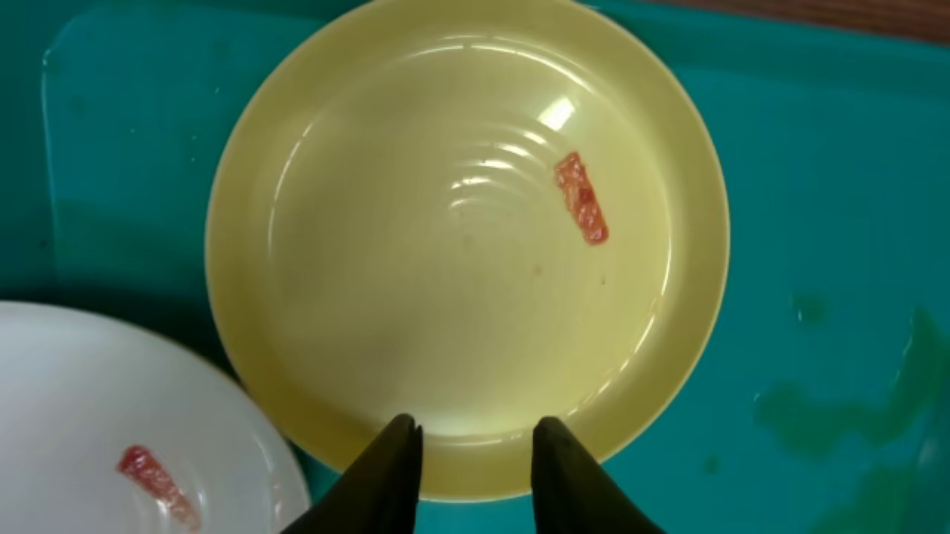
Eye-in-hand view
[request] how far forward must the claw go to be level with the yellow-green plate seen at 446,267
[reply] 103 mm from the fingertips.
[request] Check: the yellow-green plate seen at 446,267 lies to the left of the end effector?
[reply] Yes.
